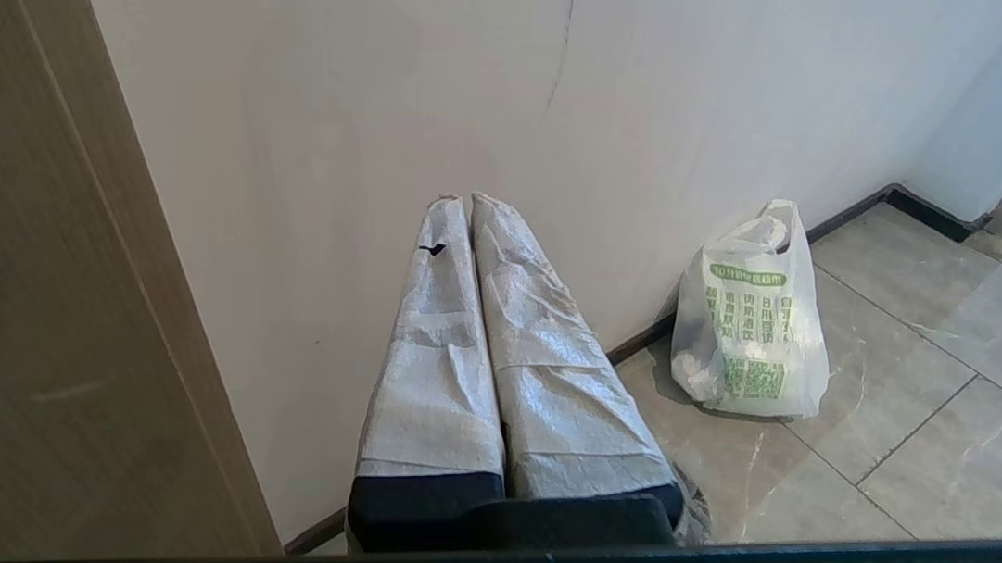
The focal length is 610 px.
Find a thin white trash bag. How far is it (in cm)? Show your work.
Pixel: (750, 369)
Endpoints: (749, 220), (749, 414)
Size in pixels = 414 - 220 = 194 px
Real size ≈ 32.5 cm
Distance from the camera = focal length · real size / size in pixels = 610 · 32.5 / 194 = 102.2 cm
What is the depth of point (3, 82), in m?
0.16
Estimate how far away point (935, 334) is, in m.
1.18
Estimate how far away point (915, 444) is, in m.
1.00
